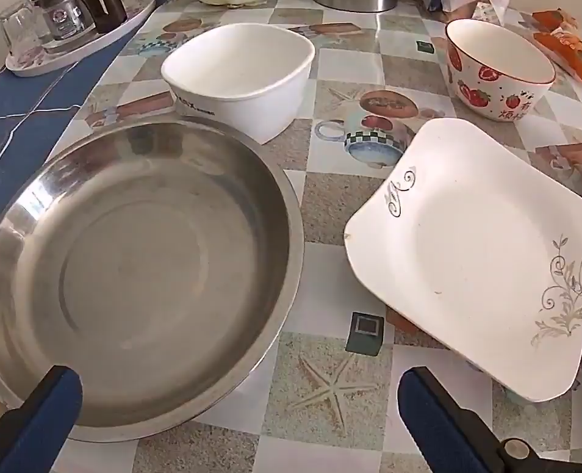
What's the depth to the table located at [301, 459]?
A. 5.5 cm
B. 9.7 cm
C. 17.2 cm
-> C.
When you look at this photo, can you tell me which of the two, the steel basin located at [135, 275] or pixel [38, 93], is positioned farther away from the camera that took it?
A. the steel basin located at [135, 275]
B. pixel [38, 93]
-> B.
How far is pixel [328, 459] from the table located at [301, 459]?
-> 1.5 cm
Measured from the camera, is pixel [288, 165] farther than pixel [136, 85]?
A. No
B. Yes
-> A.
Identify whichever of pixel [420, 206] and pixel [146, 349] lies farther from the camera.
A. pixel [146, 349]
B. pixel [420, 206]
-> B.
